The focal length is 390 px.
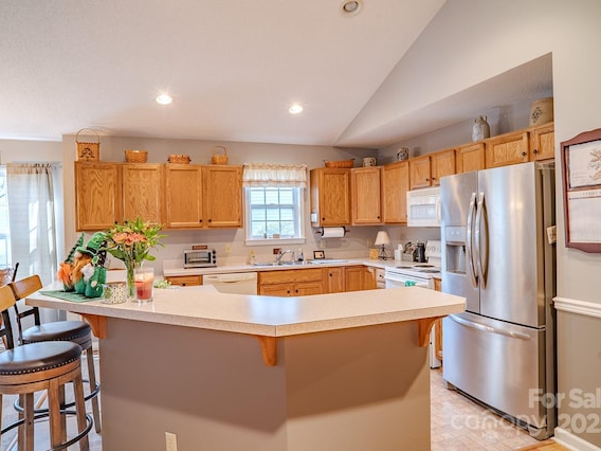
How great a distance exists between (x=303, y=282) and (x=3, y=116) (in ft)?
12.3

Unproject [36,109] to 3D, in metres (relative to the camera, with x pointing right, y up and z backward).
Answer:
(-2.73, 1.20, -3.97)

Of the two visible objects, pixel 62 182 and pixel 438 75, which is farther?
pixel 62 182

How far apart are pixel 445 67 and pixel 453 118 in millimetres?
835

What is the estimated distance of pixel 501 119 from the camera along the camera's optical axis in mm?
3736

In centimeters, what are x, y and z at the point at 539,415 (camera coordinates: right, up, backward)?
(162, -129, -262)

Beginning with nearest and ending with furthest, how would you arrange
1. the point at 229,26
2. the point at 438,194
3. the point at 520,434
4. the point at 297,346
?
1. the point at 297,346
2. the point at 520,434
3. the point at 229,26
4. the point at 438,194

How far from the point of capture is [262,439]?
5.76 ft

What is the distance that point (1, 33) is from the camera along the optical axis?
9.83 ft

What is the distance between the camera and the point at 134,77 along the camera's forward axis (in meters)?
3.66

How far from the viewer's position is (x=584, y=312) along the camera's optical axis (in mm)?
2394

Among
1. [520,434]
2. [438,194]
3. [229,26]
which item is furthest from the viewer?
[438,194]

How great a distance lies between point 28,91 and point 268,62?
7.55ft

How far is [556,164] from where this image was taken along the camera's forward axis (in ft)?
8.43

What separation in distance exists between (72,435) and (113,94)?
303 cm

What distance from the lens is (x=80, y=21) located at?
9.84 feet

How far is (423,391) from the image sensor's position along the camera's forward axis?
6.42ft

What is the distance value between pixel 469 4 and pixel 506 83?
0.70 metres

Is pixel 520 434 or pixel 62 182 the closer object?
pixel 520 434

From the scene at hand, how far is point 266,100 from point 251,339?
3158 millimetres

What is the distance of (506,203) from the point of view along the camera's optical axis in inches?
111

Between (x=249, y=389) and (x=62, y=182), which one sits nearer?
(x=249, y=389)

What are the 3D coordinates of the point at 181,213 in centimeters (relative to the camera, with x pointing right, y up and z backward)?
(-144, 15, -465)
